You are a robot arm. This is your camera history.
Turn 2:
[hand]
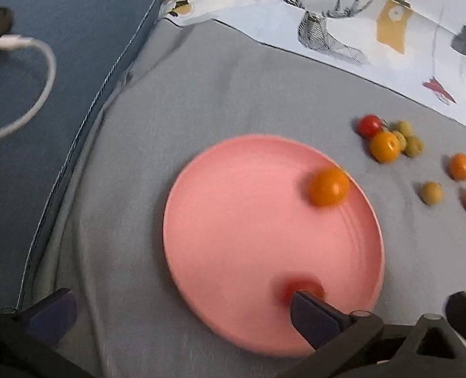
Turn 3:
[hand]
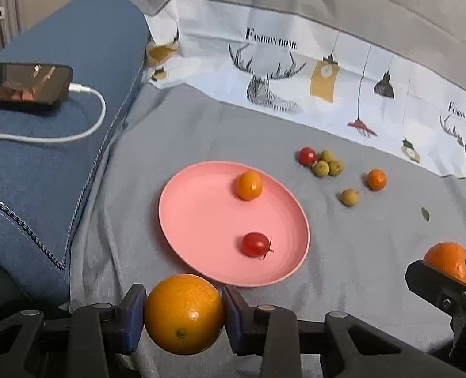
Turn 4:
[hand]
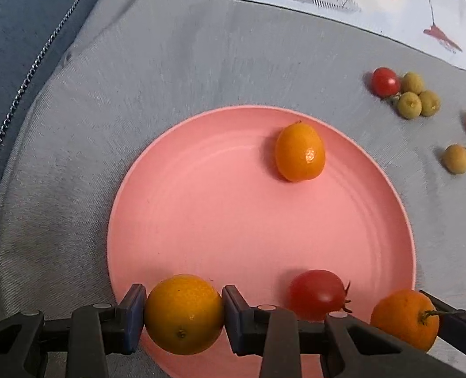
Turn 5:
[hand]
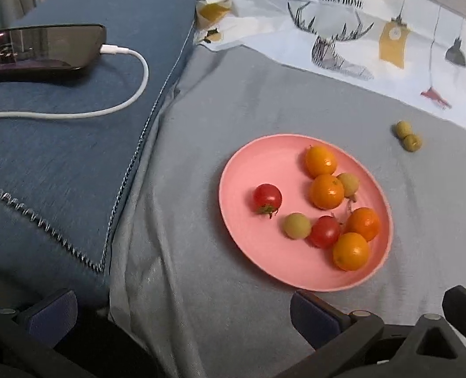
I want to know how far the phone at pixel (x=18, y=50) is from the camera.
0.215 m
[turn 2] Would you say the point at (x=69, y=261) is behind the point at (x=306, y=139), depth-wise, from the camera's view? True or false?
false
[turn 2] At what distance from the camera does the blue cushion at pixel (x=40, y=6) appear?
0.199 m
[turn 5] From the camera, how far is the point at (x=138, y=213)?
0.302 m
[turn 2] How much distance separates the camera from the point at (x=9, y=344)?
0.063 m
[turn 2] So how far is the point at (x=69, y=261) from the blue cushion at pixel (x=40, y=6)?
0.206 m
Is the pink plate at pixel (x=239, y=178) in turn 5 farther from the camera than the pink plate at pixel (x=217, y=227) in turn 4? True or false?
true
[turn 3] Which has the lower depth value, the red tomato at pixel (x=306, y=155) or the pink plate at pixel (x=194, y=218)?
the pink plate
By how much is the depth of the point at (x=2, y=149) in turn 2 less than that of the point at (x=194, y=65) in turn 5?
0.334 m
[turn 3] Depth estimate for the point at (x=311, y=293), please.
0.387 m
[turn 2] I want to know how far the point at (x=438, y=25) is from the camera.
0.491 m
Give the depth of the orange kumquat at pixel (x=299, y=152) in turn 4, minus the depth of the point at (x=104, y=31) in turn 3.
-0.231 m
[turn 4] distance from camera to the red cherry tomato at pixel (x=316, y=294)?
0.174 m
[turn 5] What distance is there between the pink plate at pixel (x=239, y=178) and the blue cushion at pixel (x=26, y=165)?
0.223 m
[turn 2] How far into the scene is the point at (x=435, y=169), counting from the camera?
0.384 m
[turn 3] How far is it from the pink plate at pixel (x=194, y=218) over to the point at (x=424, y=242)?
0.407 m
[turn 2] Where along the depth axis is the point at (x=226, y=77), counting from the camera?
0.382 m
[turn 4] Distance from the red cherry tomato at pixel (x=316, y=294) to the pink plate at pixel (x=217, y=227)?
0.075 m
